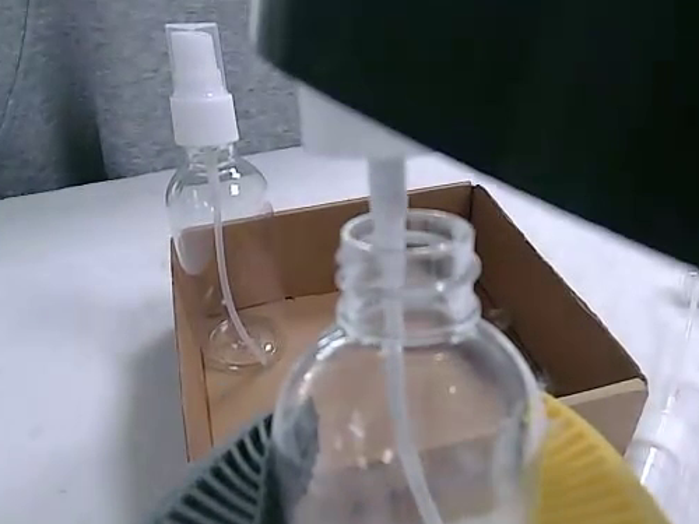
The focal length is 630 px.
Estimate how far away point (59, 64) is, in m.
0.425
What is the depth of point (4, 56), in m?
0.415
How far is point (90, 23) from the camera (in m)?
0.412
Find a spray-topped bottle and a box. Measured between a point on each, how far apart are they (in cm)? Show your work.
Spray-topped bottle: pixel (218, 187), depth ≈ 27.0 cm
Box: pixel (280, 256), depth ≈ 33.5 cm
Offset in the image plane ≈ 3.1 cm
Depth offset = 33.5 - 27.0 = 6.5 cm
Straight-line distance = √(offset in the image plane² + depth offset²) = √(3.1² + 6.5²) = 7.2 cm
